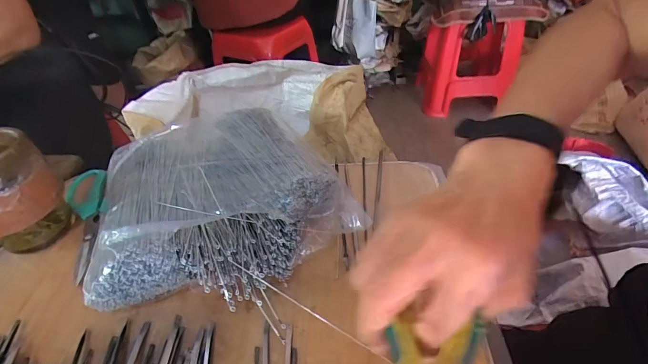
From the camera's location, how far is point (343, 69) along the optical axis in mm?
472

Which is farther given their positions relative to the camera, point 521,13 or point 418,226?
point 521,13

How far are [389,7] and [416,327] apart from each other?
1932mm

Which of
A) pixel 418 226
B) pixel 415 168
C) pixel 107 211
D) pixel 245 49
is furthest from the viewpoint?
pixel 245 49

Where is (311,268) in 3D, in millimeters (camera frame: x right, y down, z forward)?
(-12, 80, 319)

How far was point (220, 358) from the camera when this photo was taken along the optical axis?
10.33 inches

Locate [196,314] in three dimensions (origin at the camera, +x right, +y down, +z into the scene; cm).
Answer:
(-10.8, 11.1, 29.2)

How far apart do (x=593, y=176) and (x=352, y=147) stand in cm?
48.0

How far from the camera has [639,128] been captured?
117.7cm

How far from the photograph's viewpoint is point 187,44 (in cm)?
154.4

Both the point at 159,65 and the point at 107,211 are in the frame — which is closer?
the point at 107,211

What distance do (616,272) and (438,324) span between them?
470 mm

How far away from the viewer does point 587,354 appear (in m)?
0.334

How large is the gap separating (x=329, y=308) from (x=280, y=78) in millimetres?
360

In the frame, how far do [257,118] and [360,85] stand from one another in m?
0.150

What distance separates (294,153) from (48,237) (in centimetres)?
27.1

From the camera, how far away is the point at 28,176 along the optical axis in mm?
321

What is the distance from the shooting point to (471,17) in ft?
4.792

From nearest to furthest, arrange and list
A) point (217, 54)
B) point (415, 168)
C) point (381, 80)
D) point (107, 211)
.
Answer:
point (107, 211), point (415, 168), point (217, 54), point (381, 80)

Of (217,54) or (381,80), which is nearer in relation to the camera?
(217,54)

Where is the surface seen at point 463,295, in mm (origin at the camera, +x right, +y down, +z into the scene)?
(70, 57, 174)

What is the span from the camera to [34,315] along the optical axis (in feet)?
0.988

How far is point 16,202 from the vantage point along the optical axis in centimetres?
31.6
